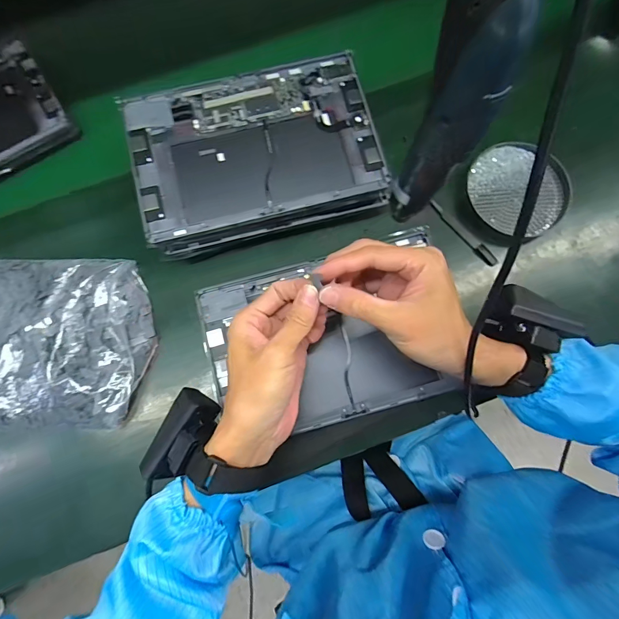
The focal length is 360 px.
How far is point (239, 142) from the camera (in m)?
0.371
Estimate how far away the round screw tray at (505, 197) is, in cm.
40.7
